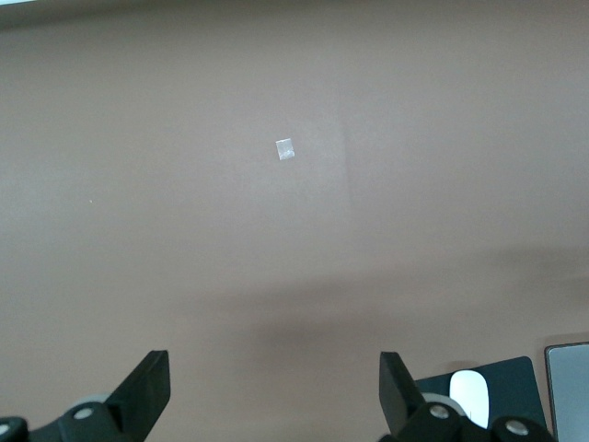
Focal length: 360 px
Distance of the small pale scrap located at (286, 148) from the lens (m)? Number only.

0.558

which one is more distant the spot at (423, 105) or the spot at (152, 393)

spot at (423, 105)

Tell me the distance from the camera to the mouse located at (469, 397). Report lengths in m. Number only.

0.552

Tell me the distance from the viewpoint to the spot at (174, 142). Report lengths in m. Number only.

0.565

